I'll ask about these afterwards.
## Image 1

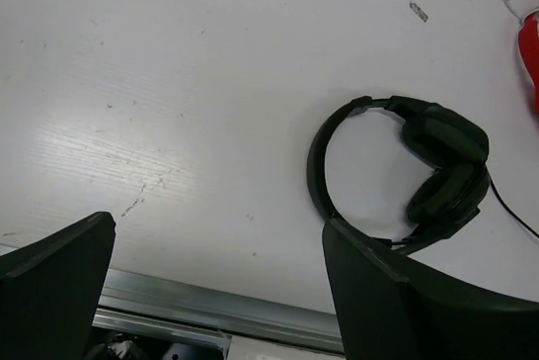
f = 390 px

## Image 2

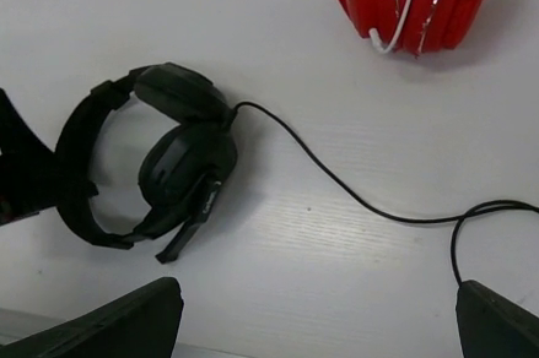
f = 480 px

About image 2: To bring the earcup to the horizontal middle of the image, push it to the right.
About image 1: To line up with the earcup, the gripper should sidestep right.
